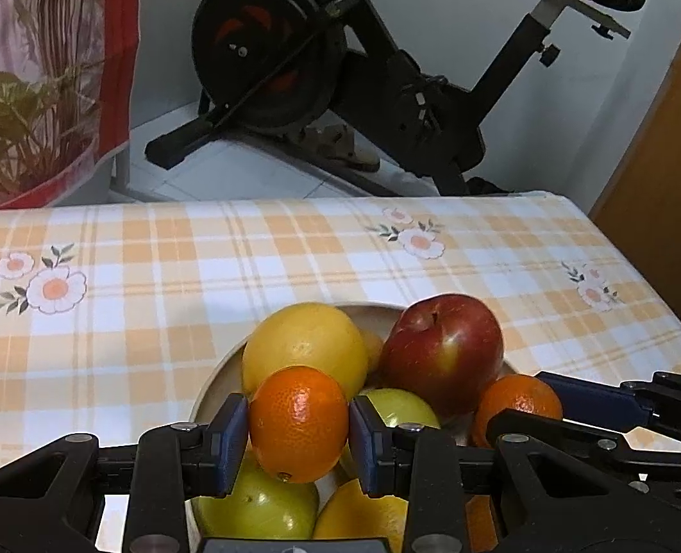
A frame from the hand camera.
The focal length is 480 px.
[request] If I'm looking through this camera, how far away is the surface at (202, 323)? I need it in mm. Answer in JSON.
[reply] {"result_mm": 264}
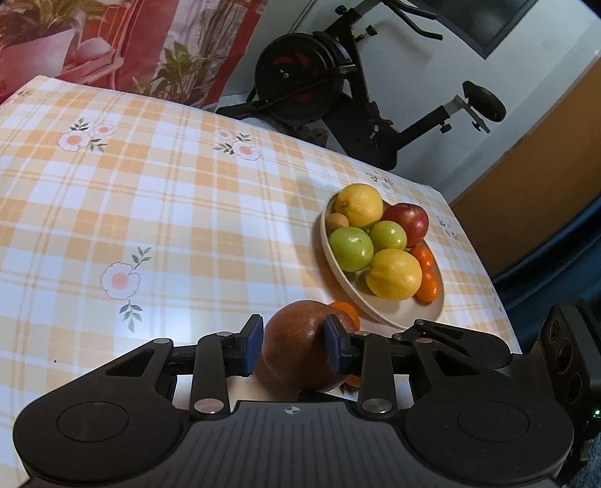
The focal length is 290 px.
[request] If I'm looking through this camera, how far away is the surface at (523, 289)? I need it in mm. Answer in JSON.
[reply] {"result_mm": 764}
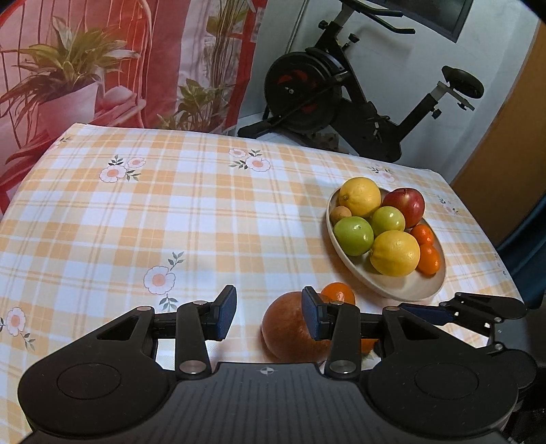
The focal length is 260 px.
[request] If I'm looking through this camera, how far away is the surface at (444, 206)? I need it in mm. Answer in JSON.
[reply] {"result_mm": 458}
